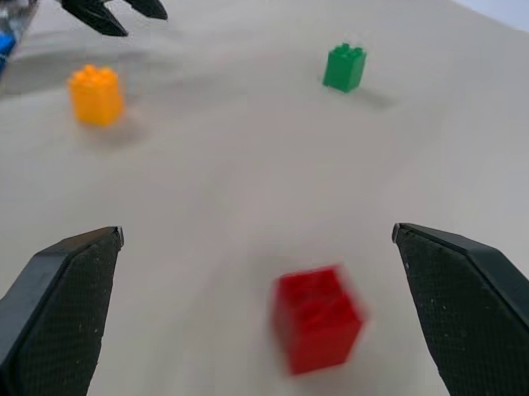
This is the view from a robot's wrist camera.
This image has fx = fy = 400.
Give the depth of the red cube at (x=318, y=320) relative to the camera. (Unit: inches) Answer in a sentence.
Seen from the camera, the red cube at (x=318, y=320) lies at a depth of 6.5 inches.
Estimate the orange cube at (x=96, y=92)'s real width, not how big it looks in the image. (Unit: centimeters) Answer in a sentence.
The orange cube at (x=96, y=92) has a width of 4.1 centimeters.
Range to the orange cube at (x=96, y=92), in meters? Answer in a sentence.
The orange cube at (x=96, y=92) appears at a camera distance of 0.322 meters.
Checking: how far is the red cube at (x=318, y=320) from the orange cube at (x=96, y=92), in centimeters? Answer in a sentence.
In the real scene, the red cube at (x=318, y=320) and the orange cube at (x=96, y=92) are separated by 25.7 centimeters, point to point.
